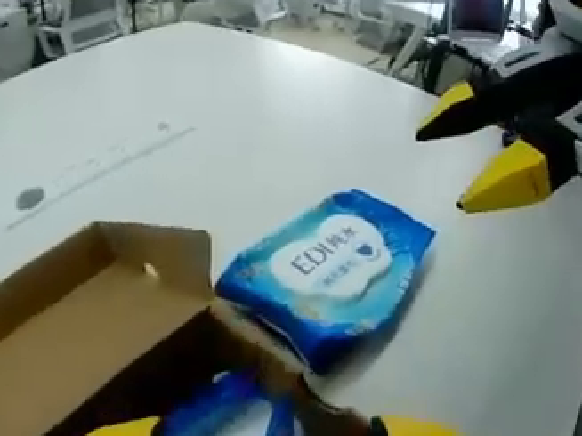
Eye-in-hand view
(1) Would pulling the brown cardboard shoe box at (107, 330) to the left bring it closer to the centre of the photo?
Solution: no
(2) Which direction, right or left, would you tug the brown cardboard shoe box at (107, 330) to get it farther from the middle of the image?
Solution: left
